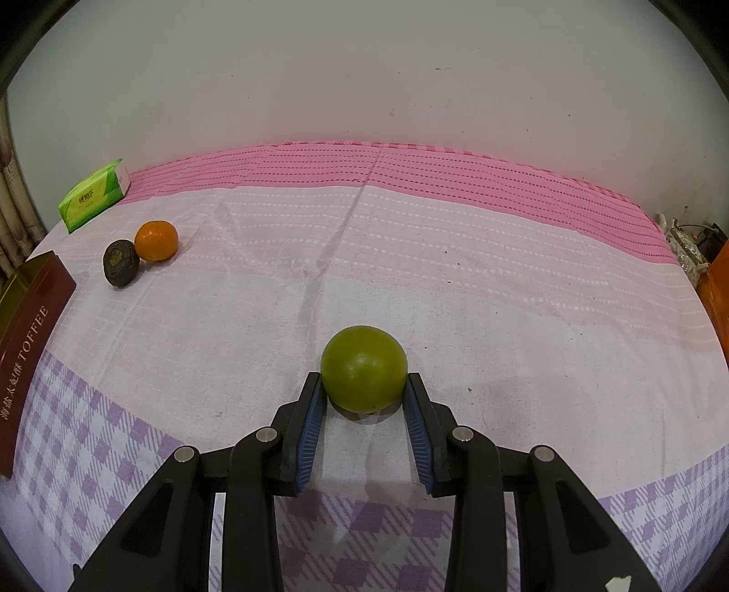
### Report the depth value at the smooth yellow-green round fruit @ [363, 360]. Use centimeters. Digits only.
10.3

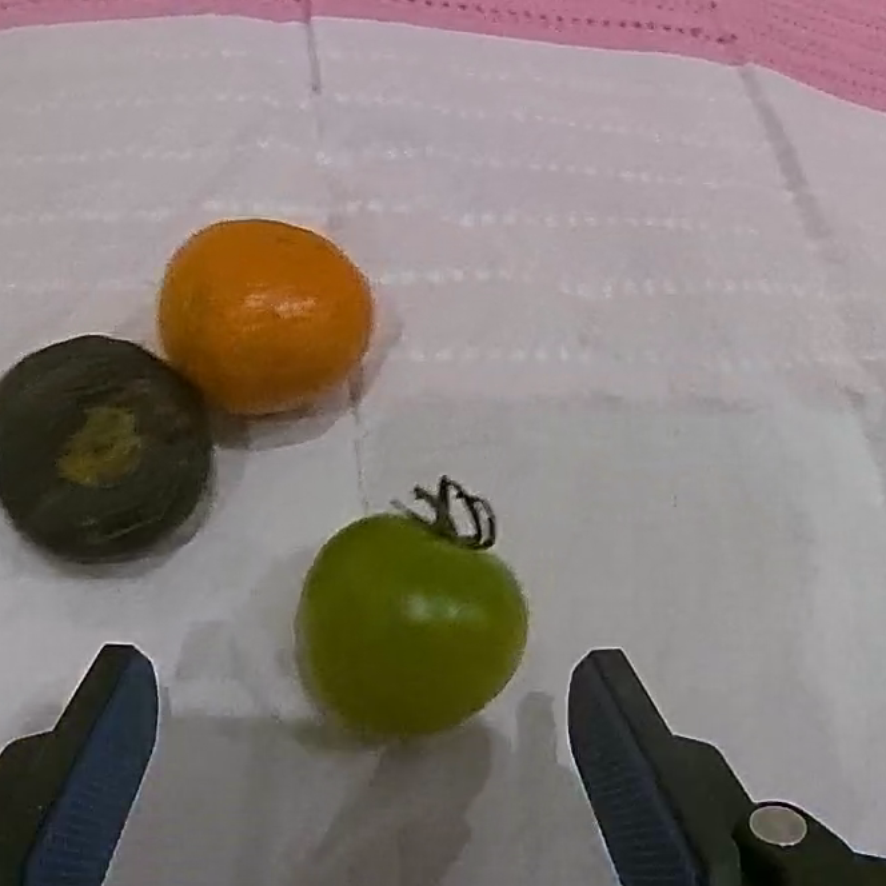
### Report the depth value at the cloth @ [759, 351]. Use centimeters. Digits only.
18.3

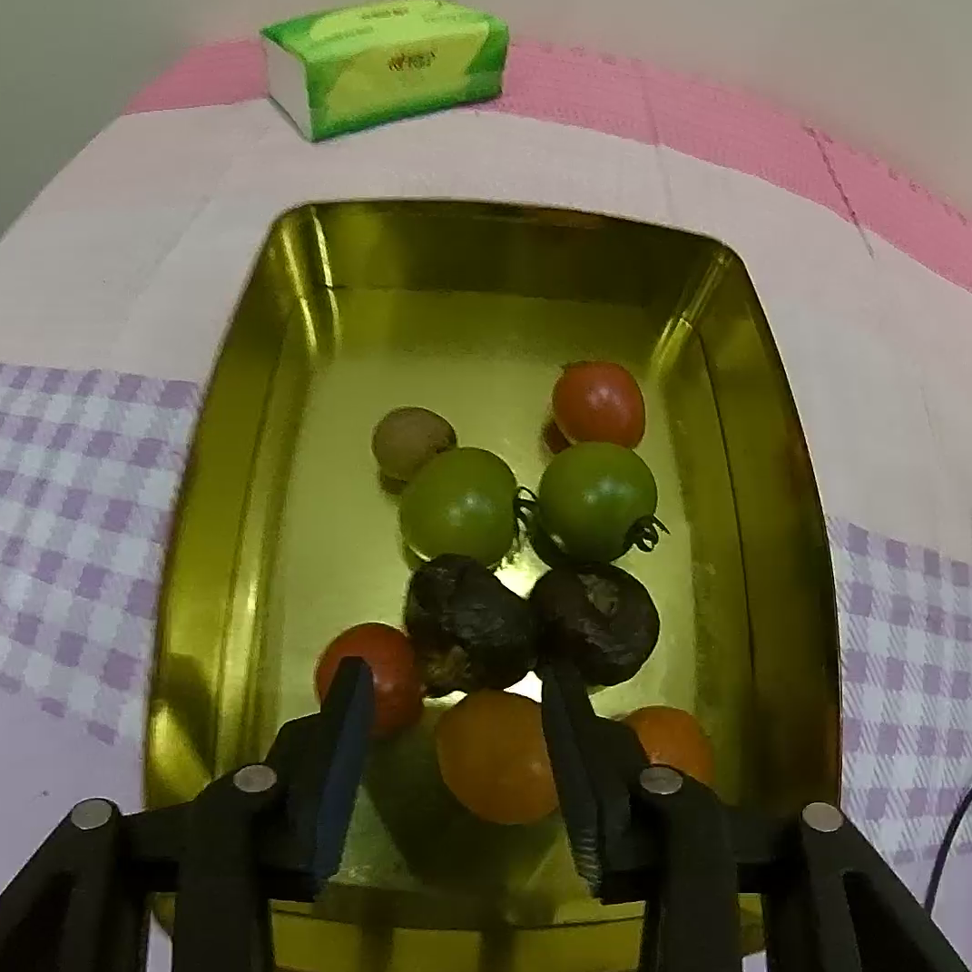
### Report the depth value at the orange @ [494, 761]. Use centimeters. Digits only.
13.0

